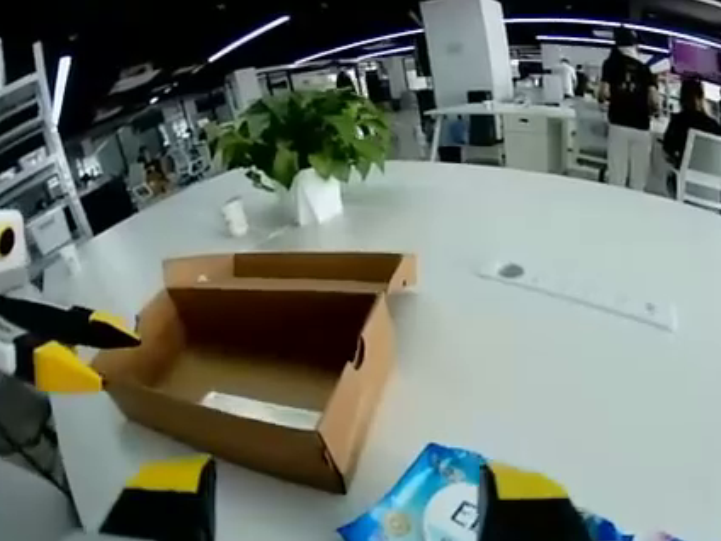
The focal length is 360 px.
**Question:** How far is the point at <113, 131> beyond the point at <261, 201> as seen from the camera?
**Answer:** 351 cm

**Question:** Relative to the camera, is the point at <237, 56> nearer than the point at <512, 274>? Yes or no?
**Answer:** no

**Question:** Quick one: the point at <470, 19> nearer the lens than the point at <405, 205>? Yes or no?
**Answer:** no

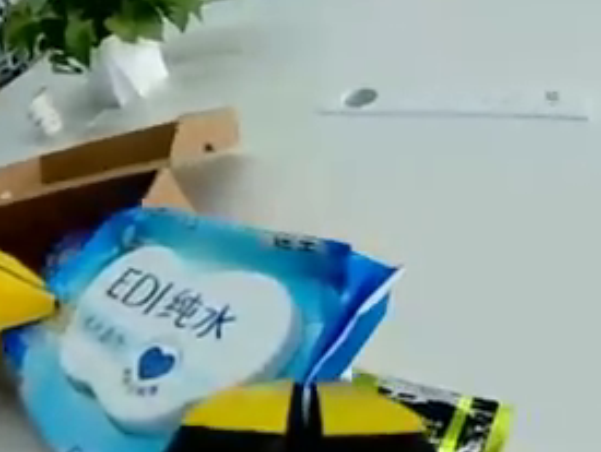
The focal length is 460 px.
**Question:** How far is the black-and-green packet @ <444, 418> beyond the point at <287, 274> as seen from the camera?
**Answer:** 7 cm

**Question:** Relative to the camera, is the point at <232, 175> nearer than the wipes pack @ <184, 315>? Yes or no?
**Answer:** no

**Question:** Quick one: the point at <370, 274> nearer the lens than the point at <554, 60>? Yes or no?
**Answer:** yes

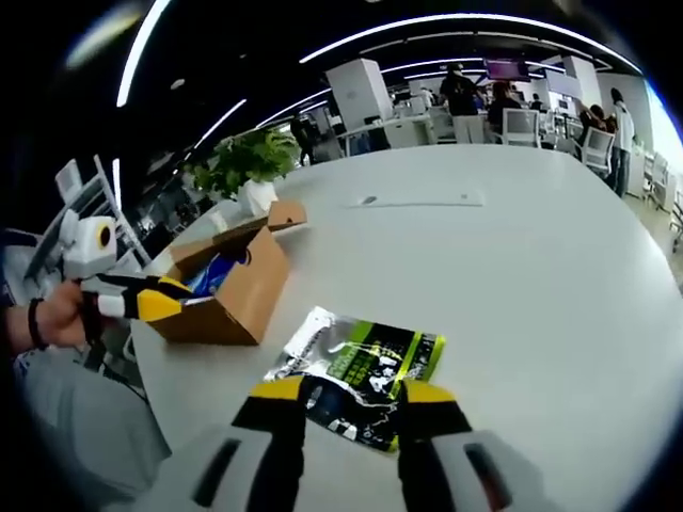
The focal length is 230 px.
**Question:** How far is the potted green plant @ <251, 160> beyond the point at <384, 325> as seen from the camera?
**Answer:** 37 cm

**Question:** Relative to the camera, is the point at <367, 277> nearer than the point at <228, 419>? Yes or no?
**Answer:** no

**Question:** Quick one: the point at <398, 381> nearer the lens than the point at <314, 306>? Yes or no?
**Answer:** yes

